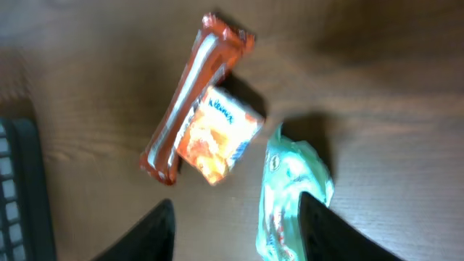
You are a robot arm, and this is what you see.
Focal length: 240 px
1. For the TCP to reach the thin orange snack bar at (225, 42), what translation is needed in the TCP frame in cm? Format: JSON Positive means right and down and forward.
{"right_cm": -0.5, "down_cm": -5.5, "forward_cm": 14.3}
